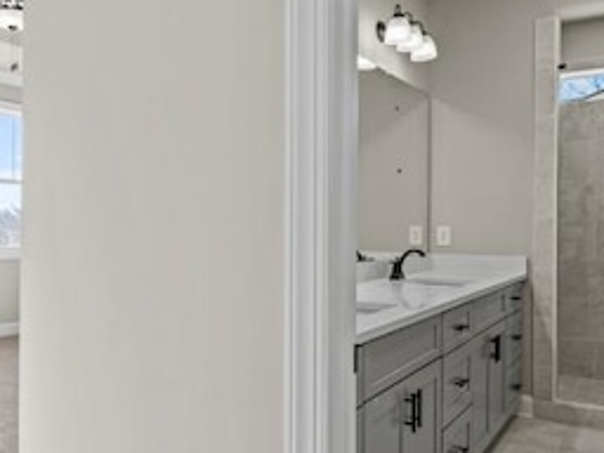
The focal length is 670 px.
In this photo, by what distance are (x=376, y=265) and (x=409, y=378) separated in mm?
1655

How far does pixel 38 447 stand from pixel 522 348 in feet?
10.8

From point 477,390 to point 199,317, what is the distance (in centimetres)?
211

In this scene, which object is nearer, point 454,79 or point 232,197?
point 232,197

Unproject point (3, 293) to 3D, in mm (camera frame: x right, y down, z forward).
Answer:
(-2960, 666, 6197)

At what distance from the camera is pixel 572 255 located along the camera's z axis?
16.1 feet

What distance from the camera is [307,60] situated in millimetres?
1248

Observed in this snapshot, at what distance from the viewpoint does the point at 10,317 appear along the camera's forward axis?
20.6 ft

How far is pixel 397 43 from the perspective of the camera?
3.73 m

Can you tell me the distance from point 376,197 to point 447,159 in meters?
0.66

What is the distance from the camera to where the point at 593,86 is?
498 cm

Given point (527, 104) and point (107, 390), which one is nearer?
point (107, 390)

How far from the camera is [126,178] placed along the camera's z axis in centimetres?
145

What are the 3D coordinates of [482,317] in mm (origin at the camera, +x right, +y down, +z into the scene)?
(760, 407, 3236)

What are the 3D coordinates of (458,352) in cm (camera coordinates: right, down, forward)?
(58, 50, 284)

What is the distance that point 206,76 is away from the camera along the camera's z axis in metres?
1.36

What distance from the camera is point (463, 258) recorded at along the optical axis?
4384 mm

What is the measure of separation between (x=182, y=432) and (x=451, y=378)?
158 centimetres

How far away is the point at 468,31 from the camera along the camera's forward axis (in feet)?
14.8

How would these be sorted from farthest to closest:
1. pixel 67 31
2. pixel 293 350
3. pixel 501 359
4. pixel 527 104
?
pixel 527 104 > pixel 501 359 > pixel 67 31 > pixel 293 350

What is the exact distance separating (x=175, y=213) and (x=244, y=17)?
41 centimetres

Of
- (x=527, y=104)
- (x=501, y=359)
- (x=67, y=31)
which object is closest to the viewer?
(x=67, y=31)

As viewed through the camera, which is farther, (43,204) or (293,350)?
(43,204)
